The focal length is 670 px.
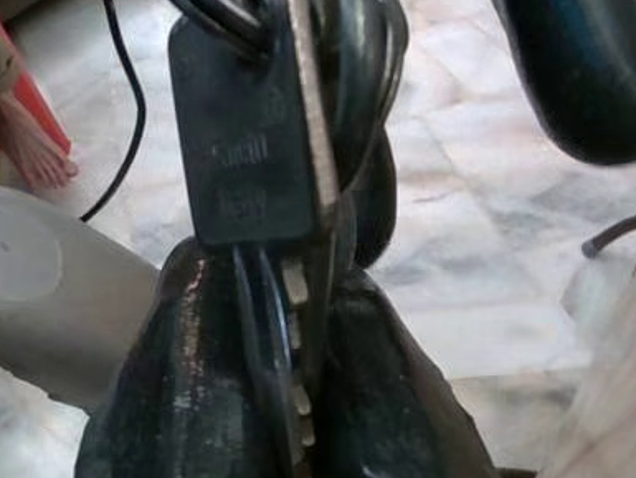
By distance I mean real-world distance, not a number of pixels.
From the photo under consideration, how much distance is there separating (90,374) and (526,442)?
708mm

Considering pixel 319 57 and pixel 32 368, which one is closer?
pixel 319 57

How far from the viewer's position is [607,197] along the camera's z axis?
1.101m

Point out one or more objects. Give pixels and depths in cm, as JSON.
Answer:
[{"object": "flat key", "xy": [245, 151], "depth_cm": 6.8}]

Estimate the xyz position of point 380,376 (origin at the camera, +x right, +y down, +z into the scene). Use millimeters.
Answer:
(6, 13, 65)

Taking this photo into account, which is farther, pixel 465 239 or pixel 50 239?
pixel 465 239

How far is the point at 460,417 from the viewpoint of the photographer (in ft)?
0.218

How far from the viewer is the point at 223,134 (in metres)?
0.070

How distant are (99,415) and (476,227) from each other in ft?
3.478

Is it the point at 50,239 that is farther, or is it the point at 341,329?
the point at 50,239

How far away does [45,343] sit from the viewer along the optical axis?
290 mm

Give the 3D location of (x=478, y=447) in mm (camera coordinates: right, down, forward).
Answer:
(15, 20, 65)

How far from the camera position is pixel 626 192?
3.618 ft

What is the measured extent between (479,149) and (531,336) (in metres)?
0.367

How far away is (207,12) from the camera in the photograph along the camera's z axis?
0.063m

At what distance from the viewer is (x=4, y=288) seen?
0.906 ft

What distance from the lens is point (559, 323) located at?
974 mm

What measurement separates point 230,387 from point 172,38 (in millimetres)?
40
